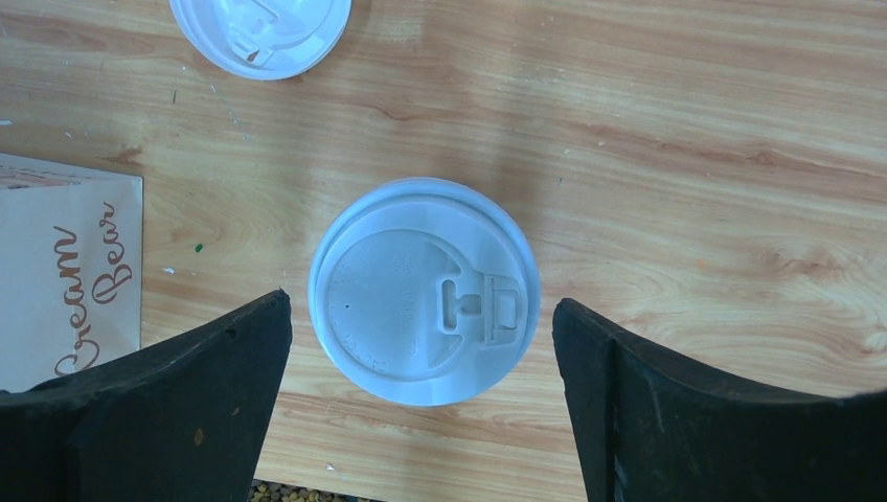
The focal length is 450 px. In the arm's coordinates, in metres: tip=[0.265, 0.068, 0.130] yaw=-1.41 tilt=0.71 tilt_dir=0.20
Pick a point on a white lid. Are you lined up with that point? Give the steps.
White lid: at (423, 281)
Going straight down, the gripper lands at: (424, 291)
Error right in the image: about 0.000 m
Error up in the image: about 0.004 m
Image right, in the arm's axes = (cos(yaw), sin(yaw)) = (cos(-1.41), sin(-1.41)) = (0.160, -0.987)
Image up, in the arm's axes = (-sin(yaw), cos(yaw)) = (0.987, 0.160)
Move = error right * image right + error up * image up = 0.000 * (0.160, -0.987) + 0.004 * (0.987, 0.160) = (0.004, 0.001) m
New position = tip + move = (0.265, 0.068) + (0.004, 0.001) = (0.269, 0.069) m
Distance to move = sqrt(0.004^2 + 0.001^2) = 0.004 m
Lined up (within 0.02 m)? 0.004 < 0.02, so yes
